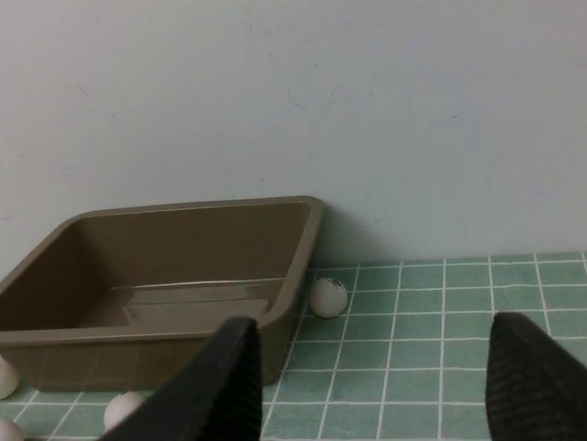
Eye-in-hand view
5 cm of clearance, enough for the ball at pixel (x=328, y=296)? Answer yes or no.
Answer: Yes
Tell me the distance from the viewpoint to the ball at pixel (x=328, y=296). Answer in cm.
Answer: Approximately 64.7 cm
